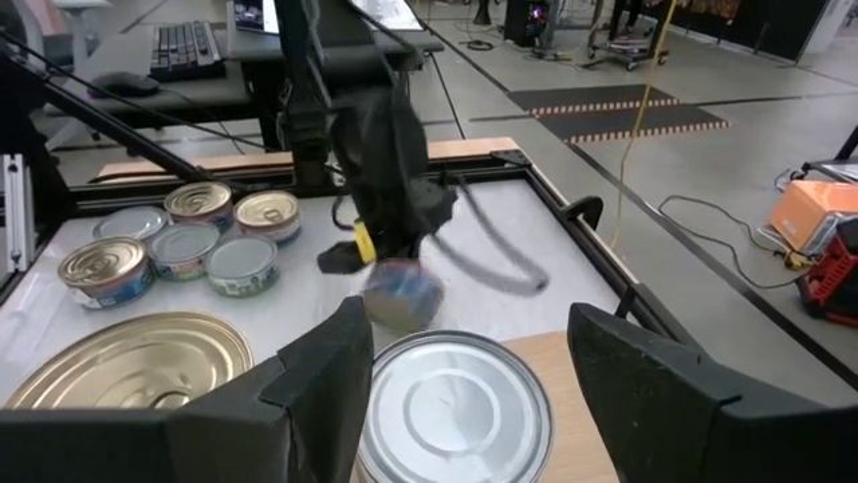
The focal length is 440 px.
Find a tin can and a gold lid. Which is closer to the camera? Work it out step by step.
Tin can: at (105, 273), depth ≈ 49.0 cm
Gold lid: at (150, 362), depth ≈ 17.4 cm
Compare the depths: 17.4 < 49.0
Closer to the camera: gold lid
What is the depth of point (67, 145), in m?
2.635
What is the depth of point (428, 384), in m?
0.198
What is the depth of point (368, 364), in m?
0.106
